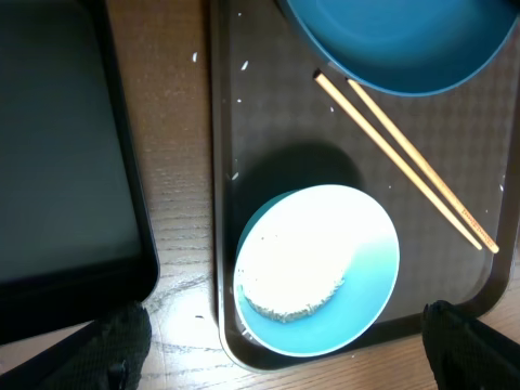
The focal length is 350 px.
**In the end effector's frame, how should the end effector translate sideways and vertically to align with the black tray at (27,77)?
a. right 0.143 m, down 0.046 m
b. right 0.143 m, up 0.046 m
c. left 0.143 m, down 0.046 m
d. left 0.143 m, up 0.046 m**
d.

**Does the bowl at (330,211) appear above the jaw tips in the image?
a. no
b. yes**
b.

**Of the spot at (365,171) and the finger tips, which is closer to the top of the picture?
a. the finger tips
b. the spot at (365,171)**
b.

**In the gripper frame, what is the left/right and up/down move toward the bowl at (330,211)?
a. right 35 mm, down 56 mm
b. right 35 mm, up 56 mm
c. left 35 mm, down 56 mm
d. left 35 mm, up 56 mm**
a.

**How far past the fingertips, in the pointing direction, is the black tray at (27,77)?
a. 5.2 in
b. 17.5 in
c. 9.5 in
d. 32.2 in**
a.

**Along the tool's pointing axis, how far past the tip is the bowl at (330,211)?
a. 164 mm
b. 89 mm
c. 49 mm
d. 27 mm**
a.

